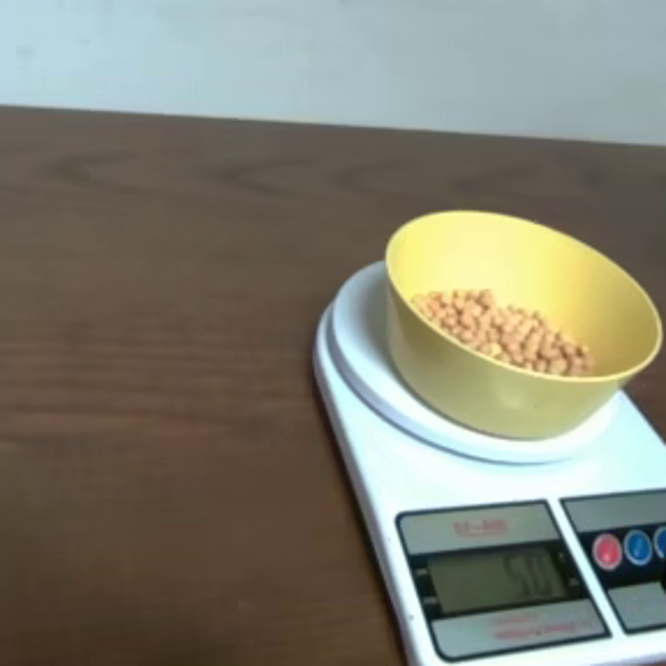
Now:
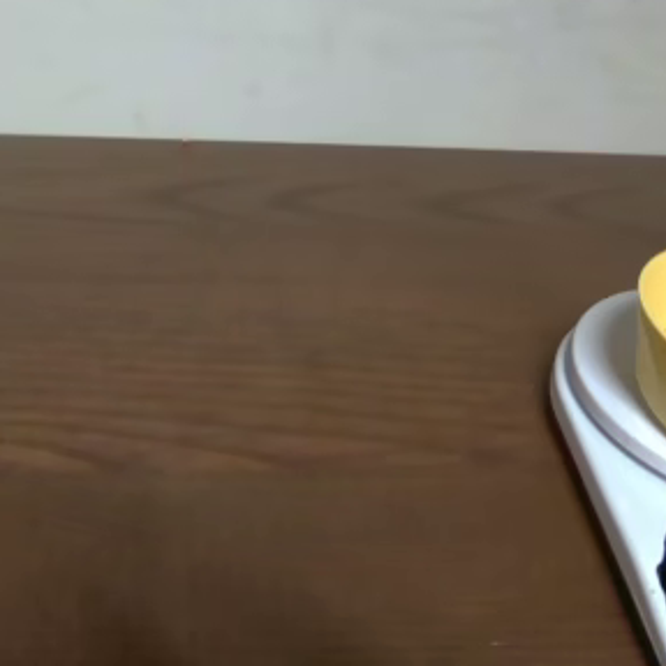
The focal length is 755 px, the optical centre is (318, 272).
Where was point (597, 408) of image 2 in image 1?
[352, 372]
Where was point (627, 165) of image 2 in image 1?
[407, 140]
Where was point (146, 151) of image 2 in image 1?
out of view
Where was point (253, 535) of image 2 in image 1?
out of view
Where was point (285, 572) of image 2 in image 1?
[30, 555]
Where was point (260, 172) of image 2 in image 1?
[33, 138]
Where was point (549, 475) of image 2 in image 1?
[309, 437]
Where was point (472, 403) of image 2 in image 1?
[240, 372]
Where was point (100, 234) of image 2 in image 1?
out of view
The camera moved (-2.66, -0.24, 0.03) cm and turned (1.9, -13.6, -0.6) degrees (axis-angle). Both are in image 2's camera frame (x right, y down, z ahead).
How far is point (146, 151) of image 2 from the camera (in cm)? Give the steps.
Match in image 1: out of view, so can't triangulate
Estimated depth: about 58.6 cm
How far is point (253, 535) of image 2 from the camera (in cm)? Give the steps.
Match in image 1: out of view, so can't triangulate
Estimated depth: about 29.0 cm
